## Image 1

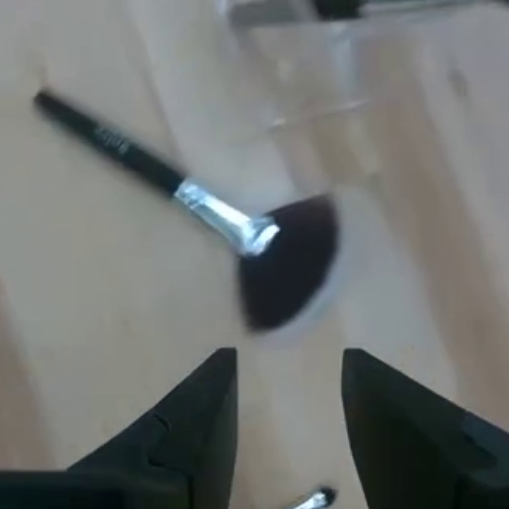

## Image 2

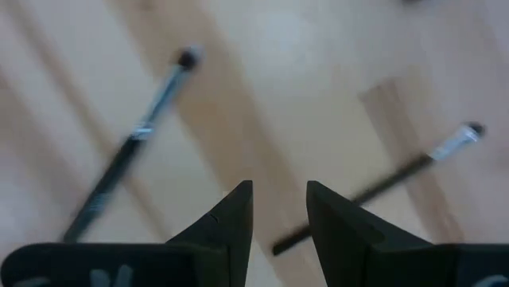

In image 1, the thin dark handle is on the left.
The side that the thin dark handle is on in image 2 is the right.
